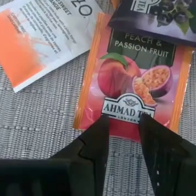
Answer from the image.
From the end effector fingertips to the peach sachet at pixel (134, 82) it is 1 inch.
